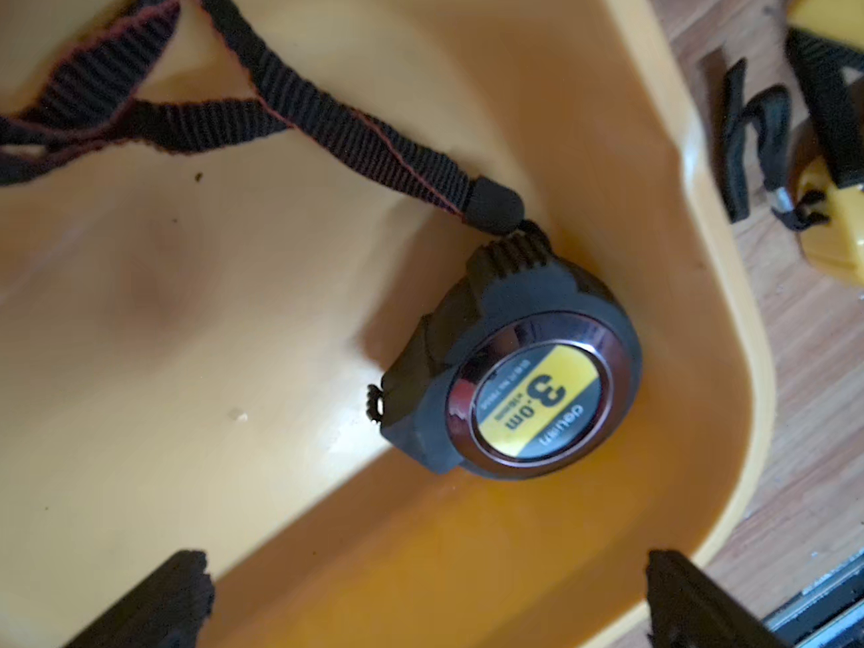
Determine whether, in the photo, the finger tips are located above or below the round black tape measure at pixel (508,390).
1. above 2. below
2.
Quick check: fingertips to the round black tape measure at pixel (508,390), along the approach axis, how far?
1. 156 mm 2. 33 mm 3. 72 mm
2.
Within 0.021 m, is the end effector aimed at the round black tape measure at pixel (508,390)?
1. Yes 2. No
2.
